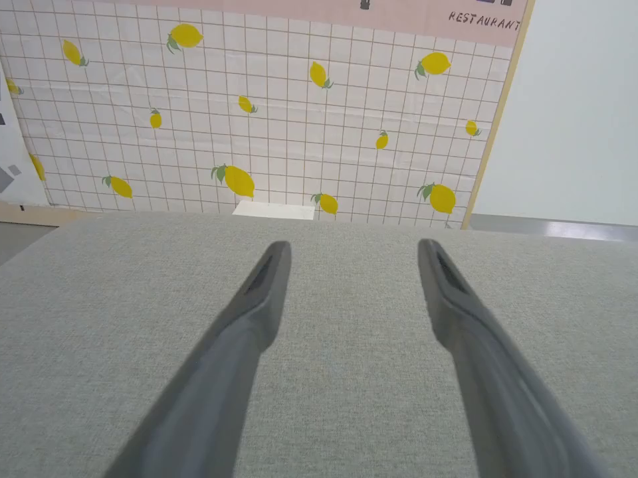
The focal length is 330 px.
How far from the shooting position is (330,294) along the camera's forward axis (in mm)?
312

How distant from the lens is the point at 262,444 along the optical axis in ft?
0.650

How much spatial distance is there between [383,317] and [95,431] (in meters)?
0.213

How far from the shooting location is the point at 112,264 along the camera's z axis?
349 mm

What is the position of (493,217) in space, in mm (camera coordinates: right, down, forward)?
(637, -79, 1153)

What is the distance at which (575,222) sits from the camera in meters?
1.146

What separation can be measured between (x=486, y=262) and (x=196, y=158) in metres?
0.800

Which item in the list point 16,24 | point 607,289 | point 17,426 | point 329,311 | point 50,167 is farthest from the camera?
point 50,167

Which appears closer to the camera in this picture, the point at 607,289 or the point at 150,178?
the point at 607,289

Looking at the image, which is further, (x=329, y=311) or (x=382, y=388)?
(x=329, y=311)

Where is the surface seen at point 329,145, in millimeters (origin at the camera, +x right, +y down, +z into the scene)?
(27, -255, 877)

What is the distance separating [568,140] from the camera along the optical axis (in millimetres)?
993

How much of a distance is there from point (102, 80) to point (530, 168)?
128.3 centimetres

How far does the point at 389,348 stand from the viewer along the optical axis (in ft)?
0.846

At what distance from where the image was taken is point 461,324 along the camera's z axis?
8.7 centimetres

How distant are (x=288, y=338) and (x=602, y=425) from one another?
0.230 m

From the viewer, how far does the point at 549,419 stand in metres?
0.061

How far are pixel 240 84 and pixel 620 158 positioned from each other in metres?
1.242

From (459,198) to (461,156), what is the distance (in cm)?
13.0

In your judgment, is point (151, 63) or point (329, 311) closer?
point (329, 311)

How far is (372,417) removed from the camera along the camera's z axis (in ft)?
0.692

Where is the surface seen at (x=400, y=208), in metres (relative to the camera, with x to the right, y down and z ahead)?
(0.243, -0.092, 0.966)

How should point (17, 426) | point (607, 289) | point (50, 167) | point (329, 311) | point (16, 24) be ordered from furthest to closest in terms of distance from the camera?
point (50, 167)
point (16, 24)
point (607, 289)
point (329, 311)
point (17, 426)
